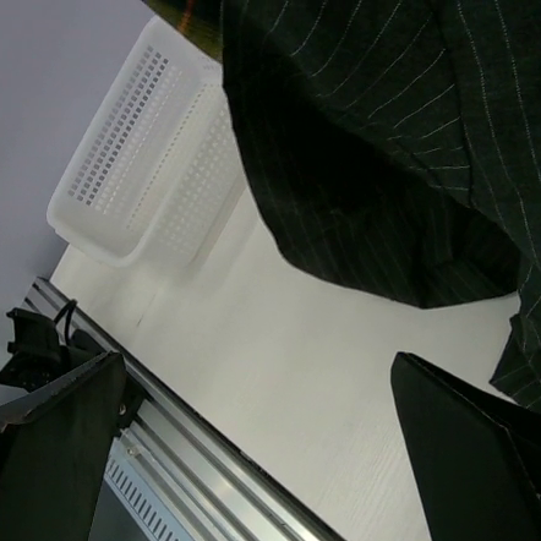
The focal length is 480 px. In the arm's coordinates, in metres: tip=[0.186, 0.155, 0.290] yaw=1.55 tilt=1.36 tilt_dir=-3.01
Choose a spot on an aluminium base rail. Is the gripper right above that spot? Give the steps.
Aluminium base rail: pixel (225, 526)
Spot straight below the gripper: (479, 453)
Gap right in the image ≈ -0.244 m
Gap up in the image ≈ -0.050 m
Image right, in the arm's axes = (cos(yaw), sin(yaw)) = (cos(1.55), sin(1.55)) = (0.021, 1.000)
Image up, in the arm's axes = (-sin(yaw), cos(yaw)) = (-1.000, 0.021)
Move = gap right * image right + gap up * image up = -0.244 * (0.021, 1.000) + (-0.050) * (-1.000, 0.021) = (0.045, -0.245) m
Goal = tip + move = (0.186, 0.155) + (0.045, -0.245) = (0.231, -0.090) m
Length of the move = sqrt(0.045^2 + (-0.245)^2) = 0.249 m
Lined up (within 0.02 m)? 0.249 >= 0.02, so no
